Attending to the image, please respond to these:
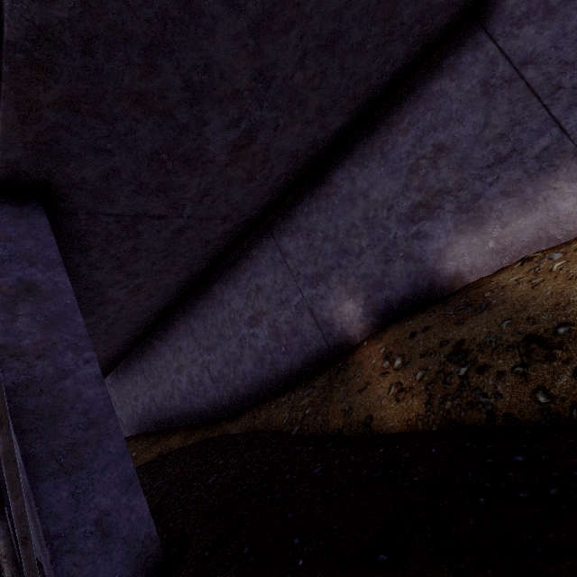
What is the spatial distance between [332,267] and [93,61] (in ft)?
12.6

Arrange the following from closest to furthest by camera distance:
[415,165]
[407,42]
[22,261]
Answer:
[22,261], [407,42], [415,165]

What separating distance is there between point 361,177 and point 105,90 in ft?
11.0

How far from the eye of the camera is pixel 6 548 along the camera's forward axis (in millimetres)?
1903

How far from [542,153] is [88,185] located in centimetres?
490

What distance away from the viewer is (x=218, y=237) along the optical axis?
18.1 feet

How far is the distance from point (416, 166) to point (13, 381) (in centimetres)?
480

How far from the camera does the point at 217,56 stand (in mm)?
2443

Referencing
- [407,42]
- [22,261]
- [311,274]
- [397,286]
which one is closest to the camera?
[22,261]

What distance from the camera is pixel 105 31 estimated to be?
1957mm

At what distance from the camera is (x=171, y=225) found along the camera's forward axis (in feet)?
14.5

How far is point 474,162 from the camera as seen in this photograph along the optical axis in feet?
11.6

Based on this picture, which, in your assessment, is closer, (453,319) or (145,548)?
(145,548)

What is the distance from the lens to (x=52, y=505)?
1981mm

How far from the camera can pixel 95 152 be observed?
2738 millimetres

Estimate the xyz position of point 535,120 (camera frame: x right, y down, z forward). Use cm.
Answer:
(270, -183, 314)

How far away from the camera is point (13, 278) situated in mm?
2410

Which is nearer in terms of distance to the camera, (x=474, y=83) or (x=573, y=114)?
(x=573, y=114)

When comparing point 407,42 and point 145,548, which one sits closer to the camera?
point 145,548

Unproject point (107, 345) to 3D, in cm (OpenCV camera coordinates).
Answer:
(-544, 172, 869)

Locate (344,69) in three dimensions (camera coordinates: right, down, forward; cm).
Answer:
(62, -242, 320)

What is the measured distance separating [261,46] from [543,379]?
337cm

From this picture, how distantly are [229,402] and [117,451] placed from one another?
5.39 m
